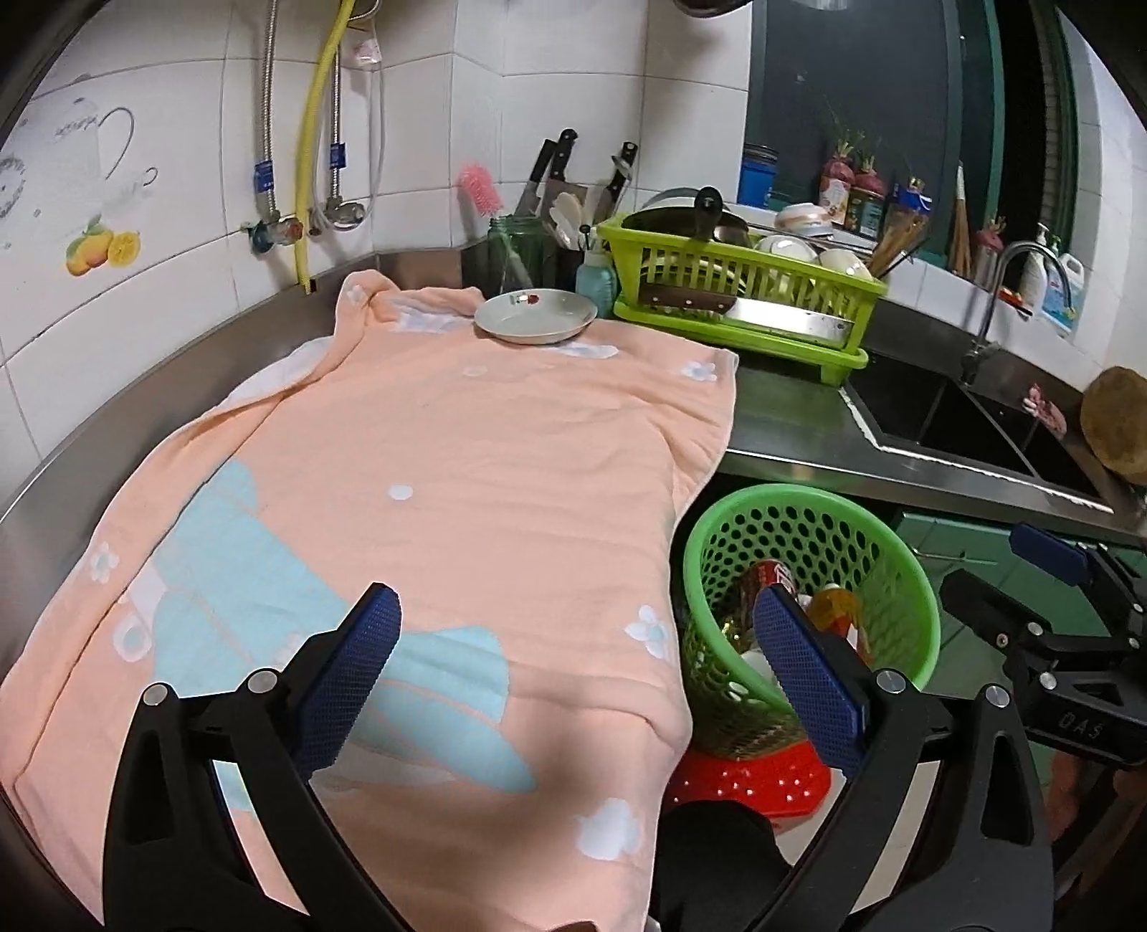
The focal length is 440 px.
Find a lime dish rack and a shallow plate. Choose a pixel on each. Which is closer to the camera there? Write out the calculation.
Lime dish rack: pixel (745, 286), depth ≈ 53.4 cm
Shallow plate: pixel (534, 315), depth ≈ 67.1 cm
Comparison: 53.4 < 67.1
Closer to the camera: lime dish rack
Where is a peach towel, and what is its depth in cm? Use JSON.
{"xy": [467, 467], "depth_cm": 38.2}
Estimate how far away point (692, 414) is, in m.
0.458
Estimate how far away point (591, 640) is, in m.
0.255
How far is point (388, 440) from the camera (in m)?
0.409
